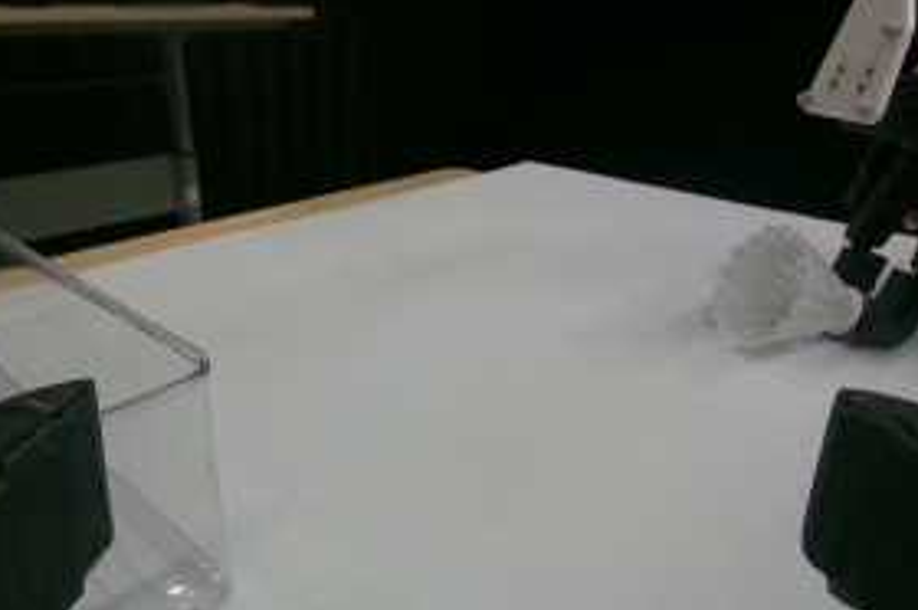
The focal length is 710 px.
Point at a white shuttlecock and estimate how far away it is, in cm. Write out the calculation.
Location: (781, 300)
Edge pixels: (735, 341), (821, 260)
Size in the image = sqrt((821 - 735)^2 + (341 - 260)^2) = 118 px
True size: about 5.7 cm
Distance = focal length * true size / size in the image = 710 * 5.7 / 118 = 34.3 cm
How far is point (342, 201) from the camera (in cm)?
62.3
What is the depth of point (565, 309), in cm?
40.9
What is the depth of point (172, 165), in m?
1.961
